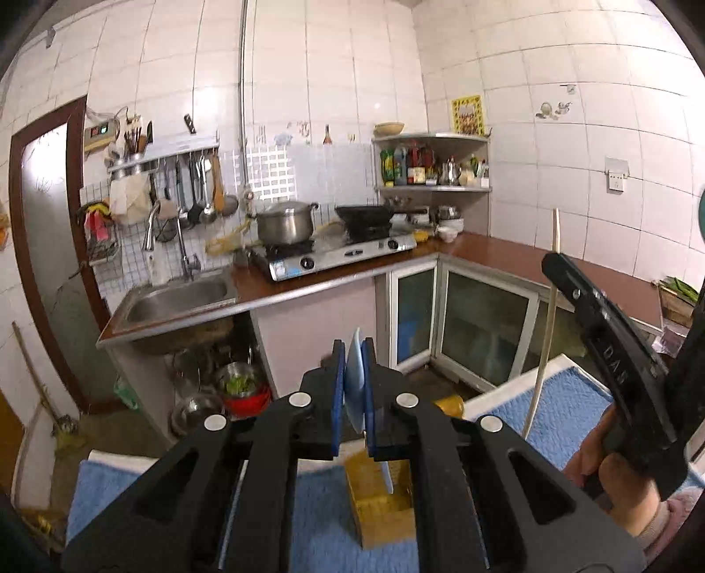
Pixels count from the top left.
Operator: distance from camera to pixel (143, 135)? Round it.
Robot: Roughly 0.87 meters.
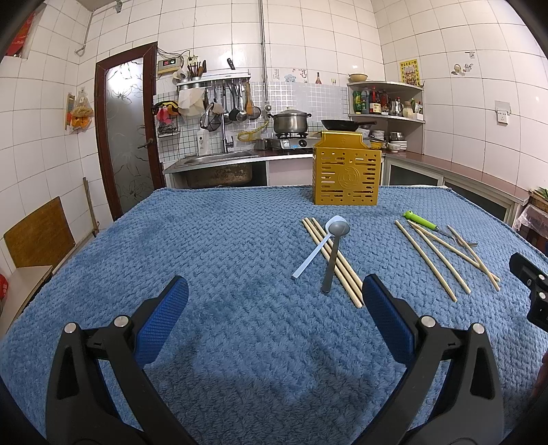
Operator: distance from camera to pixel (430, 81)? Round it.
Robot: Roughly 1.18 meters.
